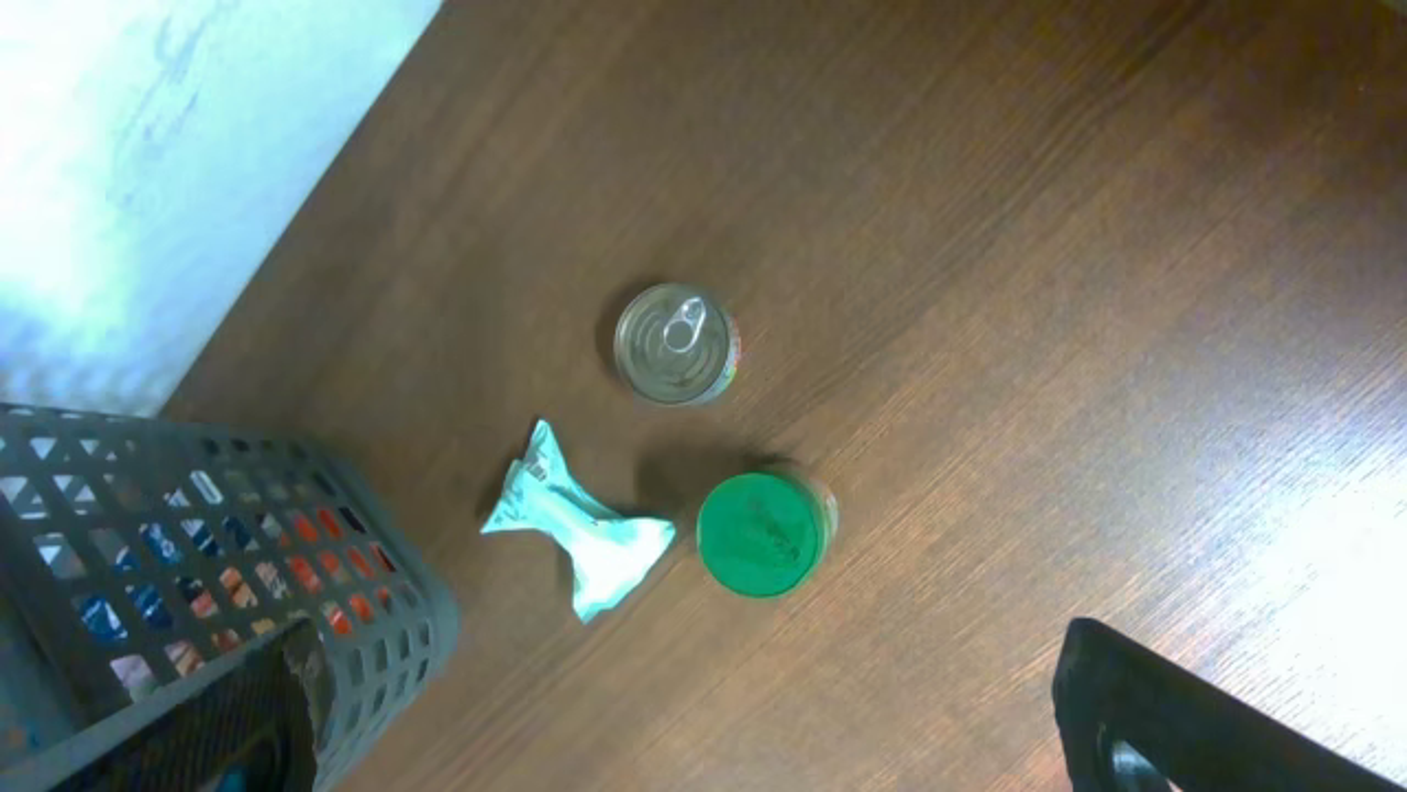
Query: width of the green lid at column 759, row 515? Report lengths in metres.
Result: 0.067 metres
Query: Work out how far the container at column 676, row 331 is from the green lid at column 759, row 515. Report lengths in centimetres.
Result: 13.2 centimetres
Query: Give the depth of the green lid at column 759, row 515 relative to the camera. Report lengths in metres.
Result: 0.372 metres
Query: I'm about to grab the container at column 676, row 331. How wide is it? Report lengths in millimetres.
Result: 80 millimetres
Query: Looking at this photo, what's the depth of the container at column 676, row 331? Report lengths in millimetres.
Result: 442 millimetres
